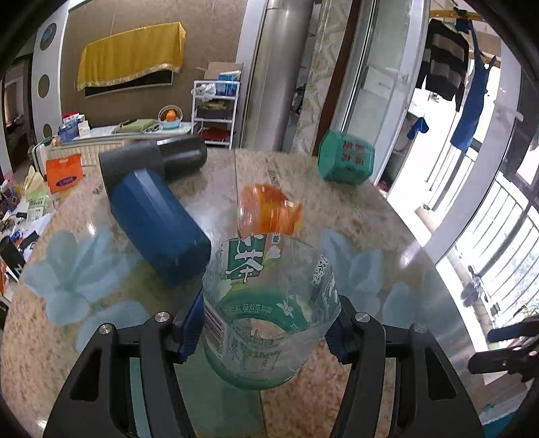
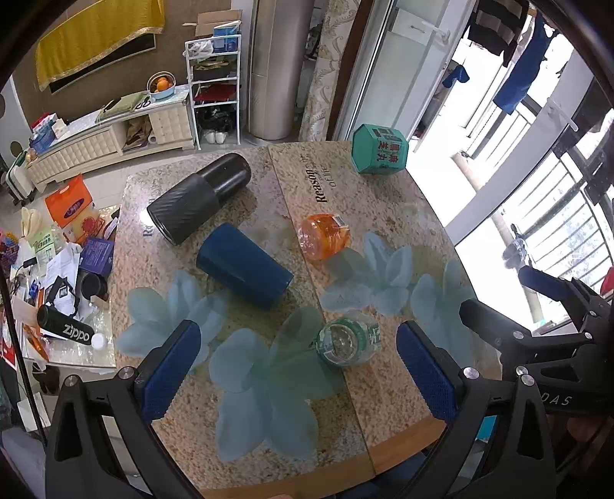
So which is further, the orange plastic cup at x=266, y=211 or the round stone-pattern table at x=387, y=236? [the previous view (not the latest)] The round stone-pattern table.
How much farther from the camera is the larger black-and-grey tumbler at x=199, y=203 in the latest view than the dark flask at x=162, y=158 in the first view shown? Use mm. 50 mm.
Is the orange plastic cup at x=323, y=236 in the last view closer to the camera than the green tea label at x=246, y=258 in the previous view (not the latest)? Nope.
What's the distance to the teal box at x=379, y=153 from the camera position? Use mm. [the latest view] ~411 mm.
